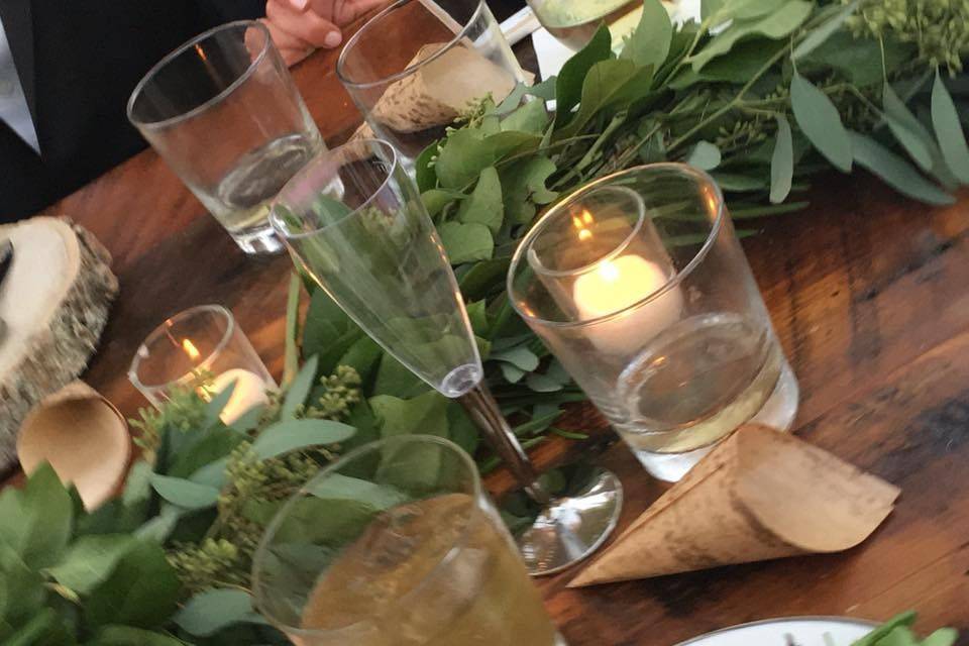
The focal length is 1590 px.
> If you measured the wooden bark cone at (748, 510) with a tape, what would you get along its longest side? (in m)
0.121 m
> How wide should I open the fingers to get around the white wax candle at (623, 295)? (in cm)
4.3 cm
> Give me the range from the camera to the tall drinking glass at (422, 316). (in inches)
23.5 in
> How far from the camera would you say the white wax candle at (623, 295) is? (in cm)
62.7 cm
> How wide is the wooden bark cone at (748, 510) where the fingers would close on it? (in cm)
4.5 cm
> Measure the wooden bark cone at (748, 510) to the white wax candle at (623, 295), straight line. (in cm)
11.3 cm
